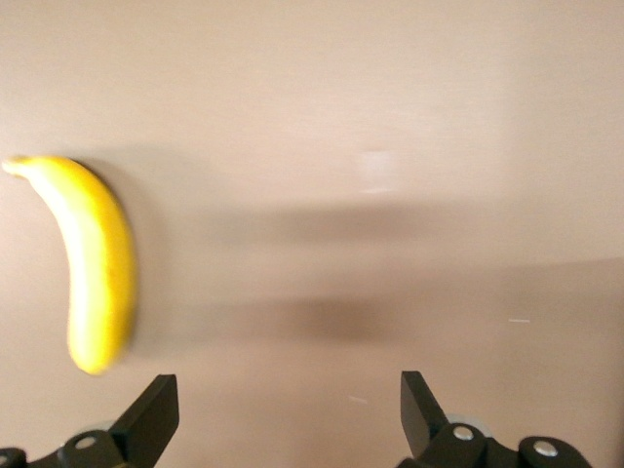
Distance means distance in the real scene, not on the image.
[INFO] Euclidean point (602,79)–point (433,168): 0.123 metres.
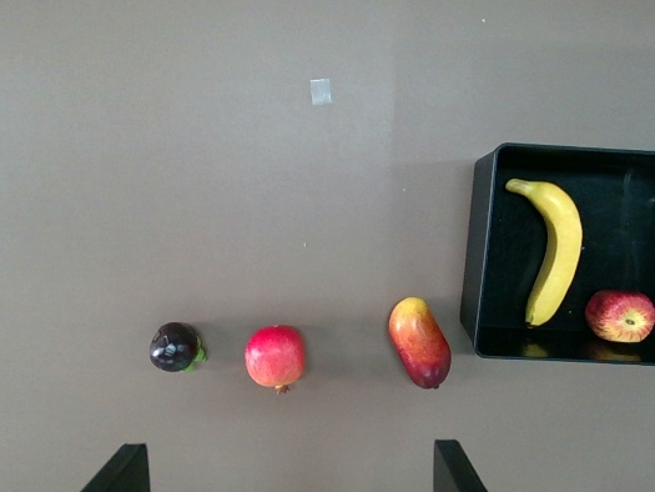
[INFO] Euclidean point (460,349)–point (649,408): 0.285 metres.
